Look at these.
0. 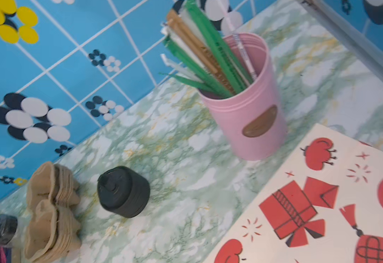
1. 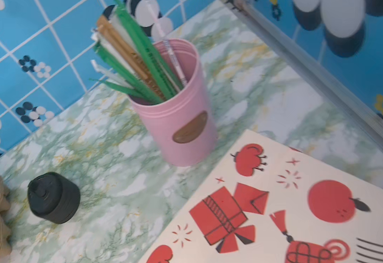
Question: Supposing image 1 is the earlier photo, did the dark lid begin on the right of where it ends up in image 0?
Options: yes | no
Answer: no

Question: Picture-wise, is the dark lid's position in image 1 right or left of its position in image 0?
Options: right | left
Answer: left

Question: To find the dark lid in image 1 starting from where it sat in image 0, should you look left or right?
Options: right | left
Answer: left

